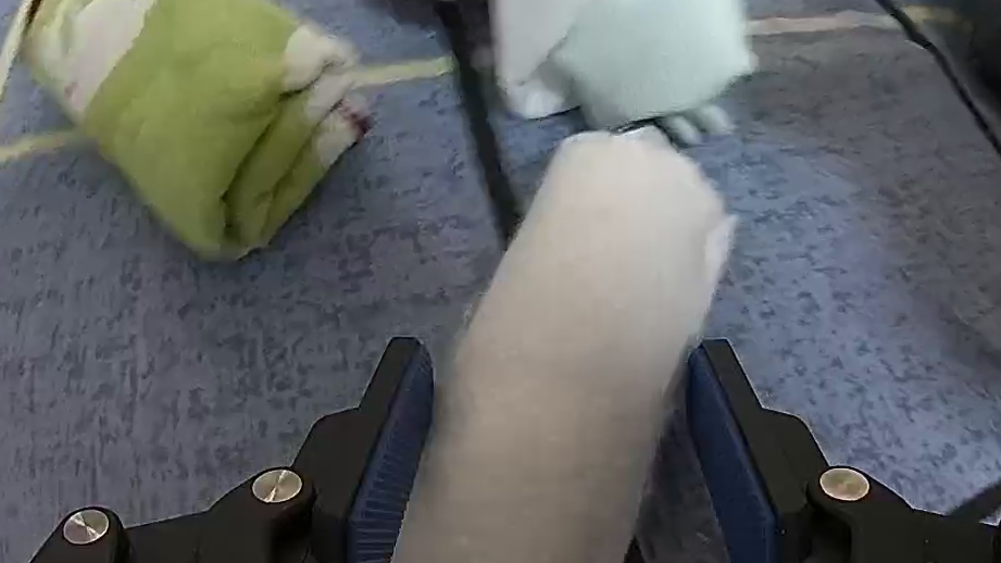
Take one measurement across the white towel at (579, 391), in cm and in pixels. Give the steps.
Physical size ≈ 3.8 cm
Opposite edges: (457, 350), (665, 421)
Size in the image = √((665 − 457)² + (421 − 350)²) = 220 px
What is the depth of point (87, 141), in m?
0.158
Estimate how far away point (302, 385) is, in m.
0.126
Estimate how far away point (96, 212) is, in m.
0.145
